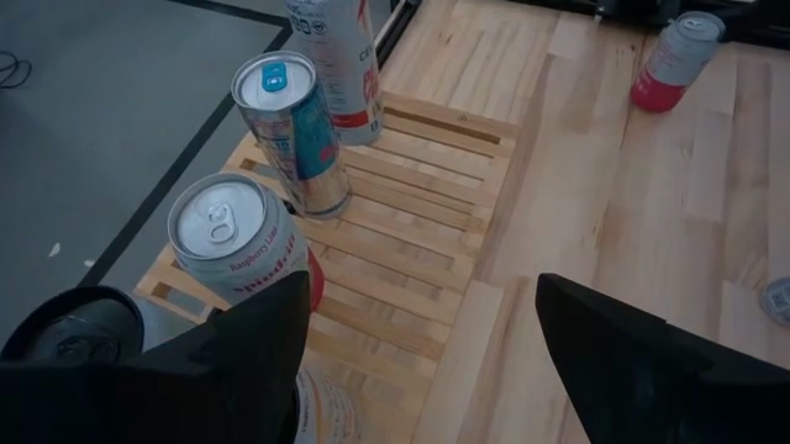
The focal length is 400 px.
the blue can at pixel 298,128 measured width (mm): 48
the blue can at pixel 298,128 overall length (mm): 128
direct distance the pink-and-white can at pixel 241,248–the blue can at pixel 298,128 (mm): 83
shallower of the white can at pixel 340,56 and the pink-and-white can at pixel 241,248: pink-and-white can
